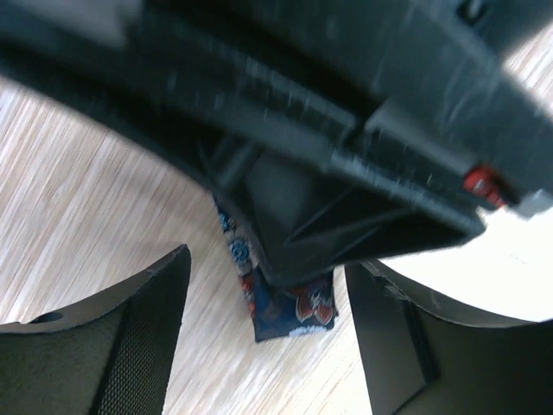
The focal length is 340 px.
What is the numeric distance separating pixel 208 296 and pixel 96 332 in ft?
0.305

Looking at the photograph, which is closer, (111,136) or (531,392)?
(531,392)

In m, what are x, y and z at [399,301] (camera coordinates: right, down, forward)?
(0.031, 0.023, 0.085)

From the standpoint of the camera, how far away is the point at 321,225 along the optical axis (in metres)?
0.097

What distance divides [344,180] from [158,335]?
0.072m

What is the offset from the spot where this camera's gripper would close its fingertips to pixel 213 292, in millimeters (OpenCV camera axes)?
(-26, 20, 8)

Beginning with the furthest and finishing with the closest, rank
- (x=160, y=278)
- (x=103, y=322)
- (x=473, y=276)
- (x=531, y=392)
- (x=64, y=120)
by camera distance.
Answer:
1. (x=473, y=276)
2. (x=64, y=120)
3. (x=160, y=278)
4. (x=103, y=322)
5. (x=531, y=392)

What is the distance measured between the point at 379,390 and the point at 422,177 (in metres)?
0.070

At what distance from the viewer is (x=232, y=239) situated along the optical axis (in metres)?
0.146

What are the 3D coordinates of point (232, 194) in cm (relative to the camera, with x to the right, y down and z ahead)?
(-1.0, -0.3, 7.5)

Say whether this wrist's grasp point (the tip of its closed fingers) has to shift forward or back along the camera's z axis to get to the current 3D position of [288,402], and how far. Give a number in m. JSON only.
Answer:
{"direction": "forward", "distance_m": 0.025}

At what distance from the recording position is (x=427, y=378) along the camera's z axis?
7.1 centimetres

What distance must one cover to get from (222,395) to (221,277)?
0.208ft

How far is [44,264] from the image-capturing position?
5.77 inches

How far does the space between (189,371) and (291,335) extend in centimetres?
6.0

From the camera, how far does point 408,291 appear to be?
0.090 metres

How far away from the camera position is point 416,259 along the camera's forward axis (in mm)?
163

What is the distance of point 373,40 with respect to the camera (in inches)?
1.38

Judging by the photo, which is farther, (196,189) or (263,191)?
(196,189)

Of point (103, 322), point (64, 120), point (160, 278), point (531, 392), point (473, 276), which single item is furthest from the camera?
point (473, 276)

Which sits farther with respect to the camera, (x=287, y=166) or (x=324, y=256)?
(x=324, y=256)

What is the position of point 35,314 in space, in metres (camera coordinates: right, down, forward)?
(-0.109, 0.047, 0.151)

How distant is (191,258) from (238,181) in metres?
0.091

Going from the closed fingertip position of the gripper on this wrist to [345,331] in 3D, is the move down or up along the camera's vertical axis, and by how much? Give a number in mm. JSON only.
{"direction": "down", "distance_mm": 43}

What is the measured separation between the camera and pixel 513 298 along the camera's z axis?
0.567 ft

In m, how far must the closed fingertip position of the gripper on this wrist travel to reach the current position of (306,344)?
0.055

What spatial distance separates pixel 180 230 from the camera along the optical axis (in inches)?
5.88
